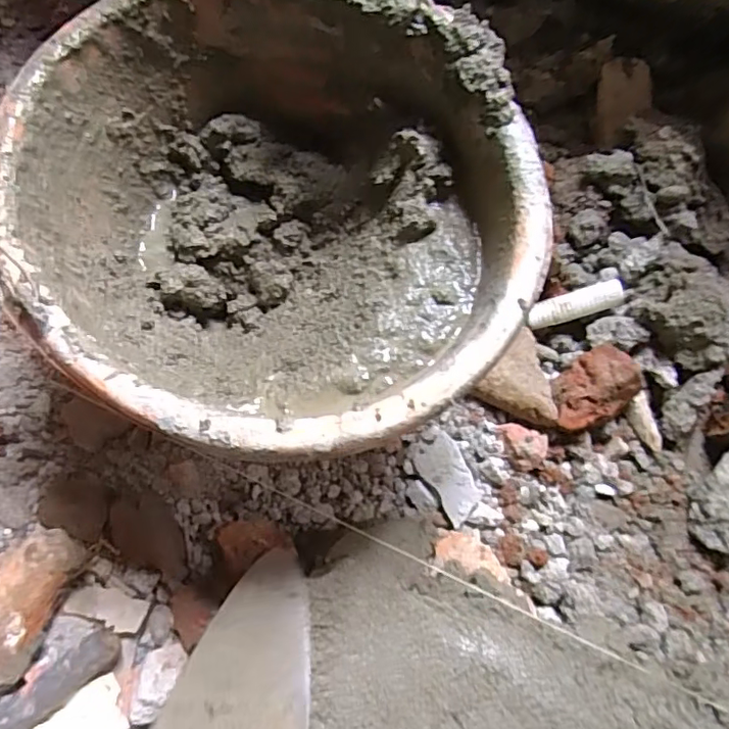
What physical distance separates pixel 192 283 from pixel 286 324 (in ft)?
0.229

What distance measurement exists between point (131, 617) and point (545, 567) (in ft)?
0.911

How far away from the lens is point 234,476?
428 mm

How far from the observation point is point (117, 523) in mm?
408

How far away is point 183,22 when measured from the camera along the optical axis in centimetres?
34.2

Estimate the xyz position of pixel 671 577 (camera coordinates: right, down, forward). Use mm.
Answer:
(208, 145, 389)

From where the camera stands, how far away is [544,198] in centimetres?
27.3

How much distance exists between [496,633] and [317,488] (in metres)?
0.155

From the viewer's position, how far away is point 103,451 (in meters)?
0.434

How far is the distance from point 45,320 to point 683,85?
56.2 cm

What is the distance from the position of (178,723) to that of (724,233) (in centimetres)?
49.8

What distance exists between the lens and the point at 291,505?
41.2 cm

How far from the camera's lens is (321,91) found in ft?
1.268

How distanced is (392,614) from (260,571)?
83 millimetres

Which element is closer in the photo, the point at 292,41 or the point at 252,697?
the point at 252,697

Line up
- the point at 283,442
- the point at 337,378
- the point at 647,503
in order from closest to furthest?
1. the point at 283,442
2. the point at 337,378
3. the point at 647,503

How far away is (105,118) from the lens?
34.7 cm

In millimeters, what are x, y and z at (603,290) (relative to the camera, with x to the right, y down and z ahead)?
(176, -54, 420)

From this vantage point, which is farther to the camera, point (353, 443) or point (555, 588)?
point (555, 588)

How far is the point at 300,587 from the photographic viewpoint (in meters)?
0.336

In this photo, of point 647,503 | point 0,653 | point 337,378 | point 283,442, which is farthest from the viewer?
point 647,503

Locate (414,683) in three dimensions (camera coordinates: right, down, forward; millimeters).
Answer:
(28, 183, 328)

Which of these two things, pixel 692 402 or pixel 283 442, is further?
pixel 692 402
